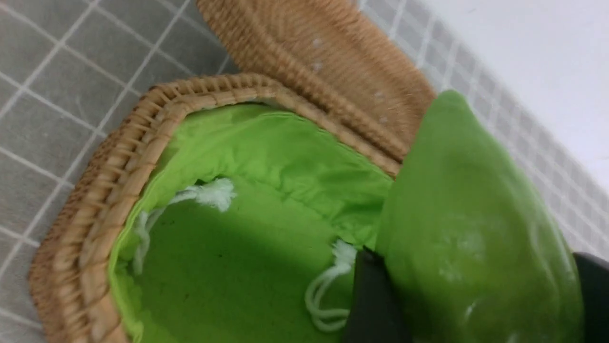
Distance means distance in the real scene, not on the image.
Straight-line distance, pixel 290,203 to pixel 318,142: 87 millimetres.
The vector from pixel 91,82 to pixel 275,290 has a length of 205 millimetres.
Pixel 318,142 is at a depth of 282 millimetres.
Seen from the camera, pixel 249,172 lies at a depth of 323 millimetres.
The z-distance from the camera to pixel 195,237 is 311 millimetres.
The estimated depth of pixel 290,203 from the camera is 354 millimetres.
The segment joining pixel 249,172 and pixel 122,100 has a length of 106 millimetres.
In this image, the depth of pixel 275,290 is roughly 339 millimetres.
